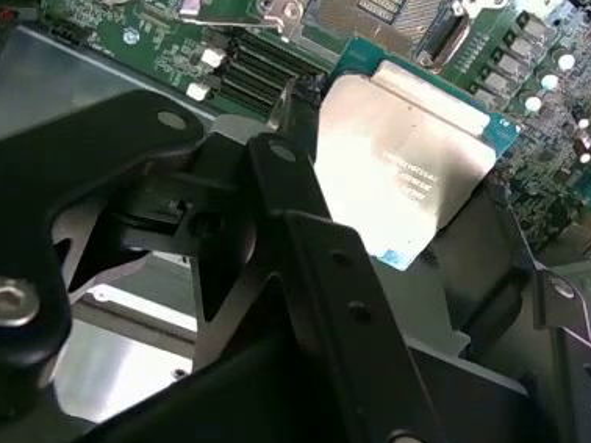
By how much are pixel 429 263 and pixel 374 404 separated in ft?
0.881

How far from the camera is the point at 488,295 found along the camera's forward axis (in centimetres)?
12.8

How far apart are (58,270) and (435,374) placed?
51mm

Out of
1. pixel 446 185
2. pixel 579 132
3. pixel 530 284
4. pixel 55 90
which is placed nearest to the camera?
pixel 530 284

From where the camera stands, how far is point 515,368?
103 millimetres

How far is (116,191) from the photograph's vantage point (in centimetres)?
9.5

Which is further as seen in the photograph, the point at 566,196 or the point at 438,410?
the point at 566,196

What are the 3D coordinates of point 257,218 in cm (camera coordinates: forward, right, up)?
(9.8, -0.6, 0.1)

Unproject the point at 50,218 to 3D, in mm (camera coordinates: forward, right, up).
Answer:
(78, -30, 0)

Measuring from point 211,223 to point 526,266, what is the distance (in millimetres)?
63

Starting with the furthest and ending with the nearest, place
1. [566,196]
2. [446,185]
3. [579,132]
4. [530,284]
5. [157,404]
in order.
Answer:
[566,196]
[579,132]
[446,185]
[530,284]
[157,404]

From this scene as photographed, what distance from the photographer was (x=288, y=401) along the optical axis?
0.073m

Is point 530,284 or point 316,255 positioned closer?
point 316,255

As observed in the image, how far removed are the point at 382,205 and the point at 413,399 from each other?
88 millimetres

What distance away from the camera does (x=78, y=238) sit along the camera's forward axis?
91 millimetres

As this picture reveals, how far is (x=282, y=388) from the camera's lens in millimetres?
74

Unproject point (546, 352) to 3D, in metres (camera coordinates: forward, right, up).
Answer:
(0.095, 0.040, -0.021)

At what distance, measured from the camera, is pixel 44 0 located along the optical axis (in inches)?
11.97

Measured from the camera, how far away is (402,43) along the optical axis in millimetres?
295

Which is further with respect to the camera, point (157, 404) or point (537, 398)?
point (537, 398)

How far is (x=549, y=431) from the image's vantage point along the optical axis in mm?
81

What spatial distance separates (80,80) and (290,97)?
192mm

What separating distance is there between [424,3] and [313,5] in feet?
0.171
